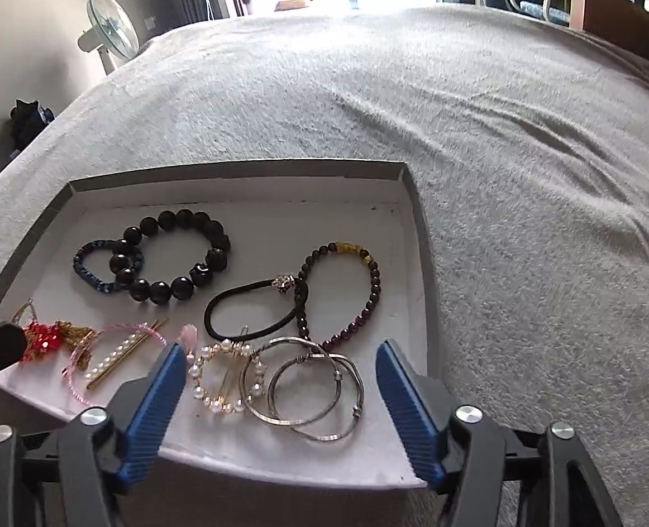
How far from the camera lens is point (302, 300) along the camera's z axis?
192 mm

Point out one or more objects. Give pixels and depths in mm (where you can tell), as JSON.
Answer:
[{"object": "black bead bracelet", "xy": [171, 254]}, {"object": "pearl ring", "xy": [227, 380]}, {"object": "shallow white tray", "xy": [411, 254], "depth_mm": 200}]

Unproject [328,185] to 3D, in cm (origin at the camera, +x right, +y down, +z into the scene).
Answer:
(0.3, -5.5, 23.9)

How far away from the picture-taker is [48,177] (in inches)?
12.88

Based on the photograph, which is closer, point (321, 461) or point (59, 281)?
point (321, 461)

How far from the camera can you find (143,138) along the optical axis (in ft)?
1.144

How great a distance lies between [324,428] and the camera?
152mm

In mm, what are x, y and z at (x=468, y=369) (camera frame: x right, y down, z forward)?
(76, 54, 163)

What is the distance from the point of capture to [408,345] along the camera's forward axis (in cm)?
17.6

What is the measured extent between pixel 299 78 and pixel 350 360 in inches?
15.00

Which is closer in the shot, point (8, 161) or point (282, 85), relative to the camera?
point (282, 85)

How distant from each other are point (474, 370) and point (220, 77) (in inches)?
19.50

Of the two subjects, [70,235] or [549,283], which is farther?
[70,235]

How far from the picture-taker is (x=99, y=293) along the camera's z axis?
208 mm

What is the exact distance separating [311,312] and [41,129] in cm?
144.4

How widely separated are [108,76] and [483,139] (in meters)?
0.768

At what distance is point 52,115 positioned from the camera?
1.005 meters

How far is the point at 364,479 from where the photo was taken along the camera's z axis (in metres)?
0.135
